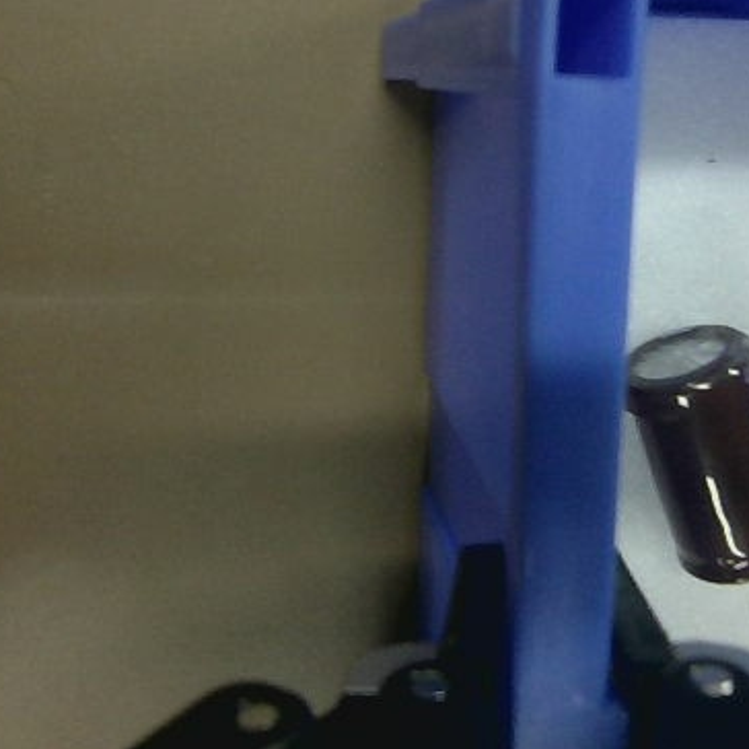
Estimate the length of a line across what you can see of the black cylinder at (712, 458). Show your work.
Actual span ≈ 6.0 cm
Endpoints: (679, 333), (746, 582)
Apparent span = √((746 - 679)² + (582 - 333)²) = 258 px
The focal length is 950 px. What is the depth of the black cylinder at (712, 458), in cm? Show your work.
Distance from the camera = focal length · actual span / apparent span = 950 · 6.0 / 258 = 22.1 cm
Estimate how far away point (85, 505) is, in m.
0.23
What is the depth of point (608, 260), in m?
0.11
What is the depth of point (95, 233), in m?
0.22
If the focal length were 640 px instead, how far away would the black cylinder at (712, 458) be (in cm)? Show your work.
Distance from the camera = focal length · actual span / apparent span = 640 · 6.0 / 258 = 14.9 cm
